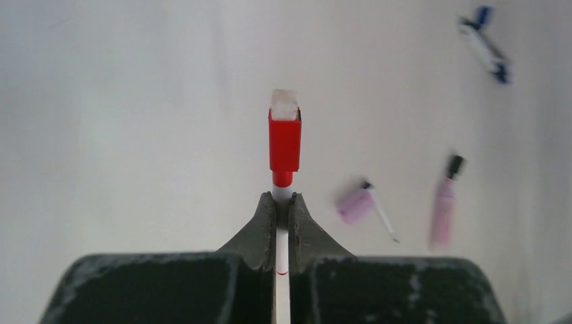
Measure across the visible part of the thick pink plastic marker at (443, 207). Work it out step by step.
Physical size ~ 12.7 cm
Edge pixels: (437, 248), (453, 155)
Size in pixels = sqrt((453 - 437)**2 + (248 - 155)**2) = 94 px
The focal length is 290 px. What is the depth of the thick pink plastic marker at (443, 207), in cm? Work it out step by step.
Depth = focal length * physical size / size in pixels = 290 * 12.7 / 94 = 39.2 cm
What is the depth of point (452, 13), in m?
0.393
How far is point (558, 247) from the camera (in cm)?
53.8
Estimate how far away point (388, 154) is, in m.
0.344
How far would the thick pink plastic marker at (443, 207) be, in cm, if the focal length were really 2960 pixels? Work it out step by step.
Depth = focal length * physical size / size in pixels = 2960 * 12.7 / 94 = 399.9 cm
